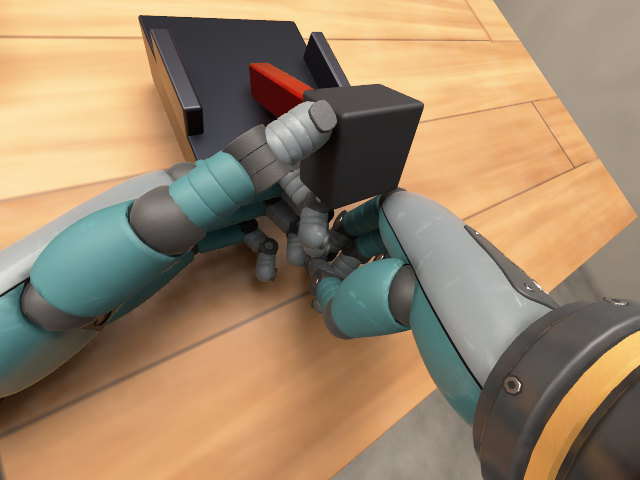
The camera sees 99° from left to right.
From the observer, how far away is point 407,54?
343mm

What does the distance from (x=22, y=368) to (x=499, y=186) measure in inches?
15.92

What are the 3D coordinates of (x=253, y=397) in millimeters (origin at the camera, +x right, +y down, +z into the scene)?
(-41, 97, 168)

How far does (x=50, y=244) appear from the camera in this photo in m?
0.084

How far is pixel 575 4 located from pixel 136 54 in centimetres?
205.9

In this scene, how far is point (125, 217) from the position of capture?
81 millimetres

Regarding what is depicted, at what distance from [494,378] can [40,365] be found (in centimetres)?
14.4

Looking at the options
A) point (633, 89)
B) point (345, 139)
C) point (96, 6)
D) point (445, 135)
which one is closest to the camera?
point (345, 139)

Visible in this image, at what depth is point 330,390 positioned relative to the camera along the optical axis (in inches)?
7.29

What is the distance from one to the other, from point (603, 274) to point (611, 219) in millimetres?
1714

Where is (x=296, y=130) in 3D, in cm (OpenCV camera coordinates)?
(-0.7, -3.5, 8.6)

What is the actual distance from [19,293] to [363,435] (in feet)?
0.641

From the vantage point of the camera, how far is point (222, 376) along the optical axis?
0.166 metres

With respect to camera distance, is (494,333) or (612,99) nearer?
(494,333)

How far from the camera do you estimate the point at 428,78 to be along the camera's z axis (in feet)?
1.123

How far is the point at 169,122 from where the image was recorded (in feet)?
0.672

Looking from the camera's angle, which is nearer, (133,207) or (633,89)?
(133,207)

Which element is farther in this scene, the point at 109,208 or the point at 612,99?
the point at 612,99

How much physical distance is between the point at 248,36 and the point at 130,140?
111mm

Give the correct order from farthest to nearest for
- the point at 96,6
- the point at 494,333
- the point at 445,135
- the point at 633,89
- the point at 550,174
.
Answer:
the point at 633,89
the point at 550,174
the point at 445,135
the point at 96,6
the point at 494,333

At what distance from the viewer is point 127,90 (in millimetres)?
201

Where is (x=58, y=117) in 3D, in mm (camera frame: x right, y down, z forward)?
(-173, -81, 179)

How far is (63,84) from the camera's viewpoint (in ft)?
0.613
